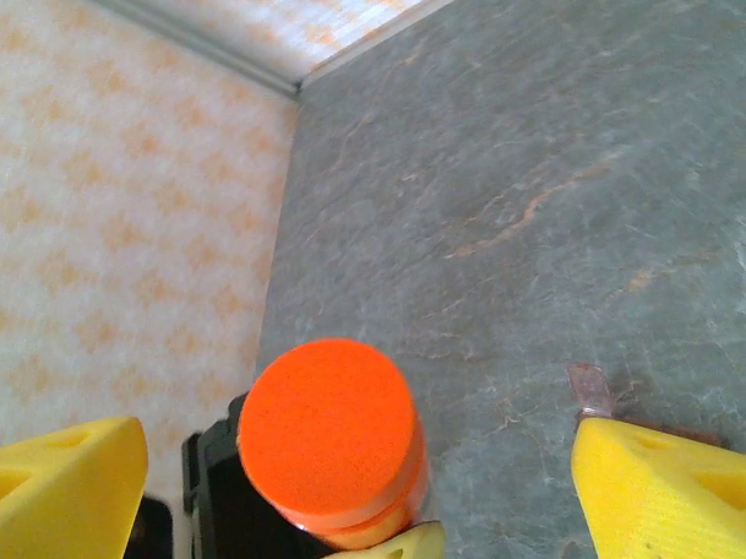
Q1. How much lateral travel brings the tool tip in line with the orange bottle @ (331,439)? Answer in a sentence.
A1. The lateral move that lines the hand up with the orange bottle @ (331,439) is 0.3 inches left.

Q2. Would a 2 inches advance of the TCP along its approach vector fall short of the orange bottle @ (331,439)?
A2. Nope.

